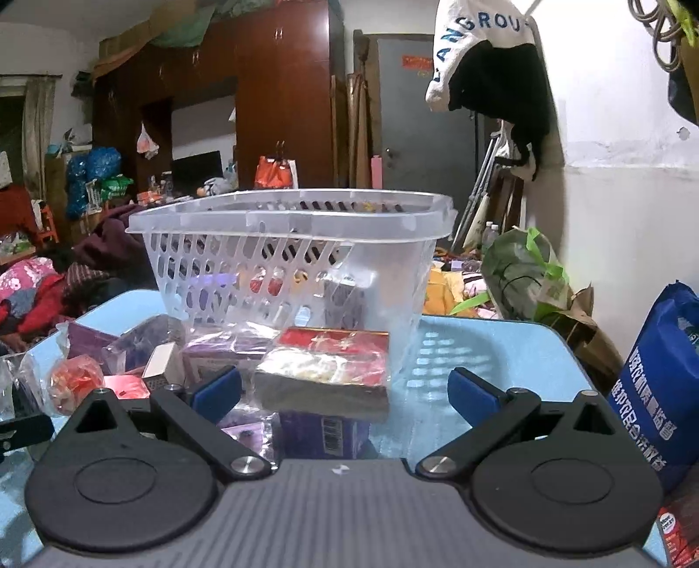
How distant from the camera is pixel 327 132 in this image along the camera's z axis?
83.51 inches

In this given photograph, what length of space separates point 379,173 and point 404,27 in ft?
4.655

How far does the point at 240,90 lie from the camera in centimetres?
208.6

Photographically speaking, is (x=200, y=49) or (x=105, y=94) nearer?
(x=200, y=49)

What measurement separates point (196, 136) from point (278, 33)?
1.360m

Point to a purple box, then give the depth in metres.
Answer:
(323, 432), 0.147 metres

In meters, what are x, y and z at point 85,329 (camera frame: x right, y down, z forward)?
(-0.194, 0.027, 0.186)

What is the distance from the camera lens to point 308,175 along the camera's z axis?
88.81 inches

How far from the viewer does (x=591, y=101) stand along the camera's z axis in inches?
23.86

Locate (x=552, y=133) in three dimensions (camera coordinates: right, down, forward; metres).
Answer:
(0.751, -0.578, 0.899)

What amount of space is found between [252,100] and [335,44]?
0.788 metres

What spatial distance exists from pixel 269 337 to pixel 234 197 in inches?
10.69

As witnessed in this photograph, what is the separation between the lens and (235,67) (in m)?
2.013

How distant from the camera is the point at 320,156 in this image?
7.196ft

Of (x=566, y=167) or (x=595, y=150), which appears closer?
(x=595, y=150)

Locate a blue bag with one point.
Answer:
(655,393)

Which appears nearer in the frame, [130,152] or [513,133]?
[513,133]

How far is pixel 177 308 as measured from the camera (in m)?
0.278

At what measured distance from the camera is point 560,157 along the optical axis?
2.883 feet
